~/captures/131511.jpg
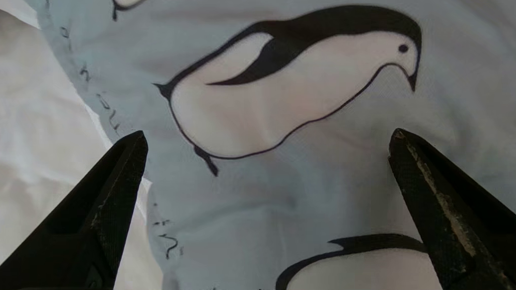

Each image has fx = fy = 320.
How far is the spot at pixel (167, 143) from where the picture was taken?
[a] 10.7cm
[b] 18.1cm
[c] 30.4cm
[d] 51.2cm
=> b
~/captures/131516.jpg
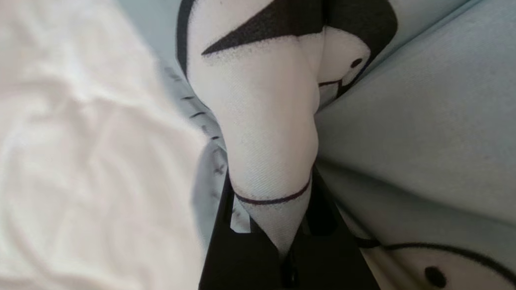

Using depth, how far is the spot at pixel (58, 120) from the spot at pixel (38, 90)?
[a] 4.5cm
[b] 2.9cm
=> a
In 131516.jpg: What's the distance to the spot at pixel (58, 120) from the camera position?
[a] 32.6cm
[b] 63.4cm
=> a
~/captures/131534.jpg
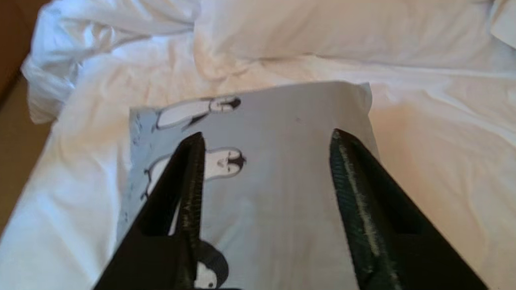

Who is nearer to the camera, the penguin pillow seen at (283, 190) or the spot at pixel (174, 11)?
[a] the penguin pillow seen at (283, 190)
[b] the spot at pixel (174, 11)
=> a
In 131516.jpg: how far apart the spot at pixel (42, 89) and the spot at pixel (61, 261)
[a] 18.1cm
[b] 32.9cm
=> a
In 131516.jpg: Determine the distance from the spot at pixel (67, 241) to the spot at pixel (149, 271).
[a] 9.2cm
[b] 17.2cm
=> a
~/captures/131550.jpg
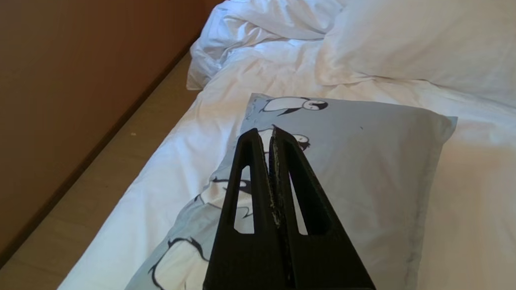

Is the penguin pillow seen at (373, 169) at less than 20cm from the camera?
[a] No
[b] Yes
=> a
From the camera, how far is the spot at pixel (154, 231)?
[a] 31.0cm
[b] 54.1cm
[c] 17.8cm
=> b
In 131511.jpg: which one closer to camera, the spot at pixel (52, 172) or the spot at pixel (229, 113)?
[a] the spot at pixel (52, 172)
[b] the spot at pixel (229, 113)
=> b
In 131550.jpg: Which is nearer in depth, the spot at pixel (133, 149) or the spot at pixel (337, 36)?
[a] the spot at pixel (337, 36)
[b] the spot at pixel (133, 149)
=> a
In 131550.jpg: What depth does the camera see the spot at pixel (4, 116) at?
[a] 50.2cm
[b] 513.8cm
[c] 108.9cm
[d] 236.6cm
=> c
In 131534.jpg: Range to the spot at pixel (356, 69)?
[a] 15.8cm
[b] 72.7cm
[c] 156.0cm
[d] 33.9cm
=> b
